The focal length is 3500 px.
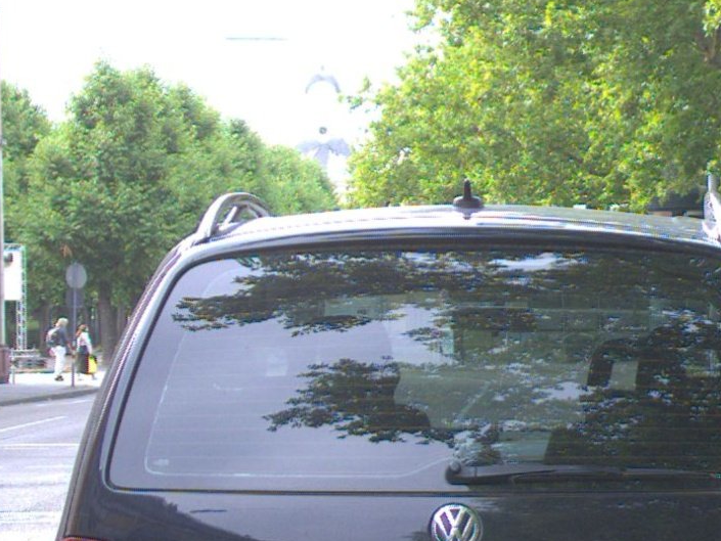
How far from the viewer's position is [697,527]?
6.45 metres

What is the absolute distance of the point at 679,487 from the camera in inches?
256

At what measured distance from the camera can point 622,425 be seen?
649cm

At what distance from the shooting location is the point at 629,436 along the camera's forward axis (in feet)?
21.4
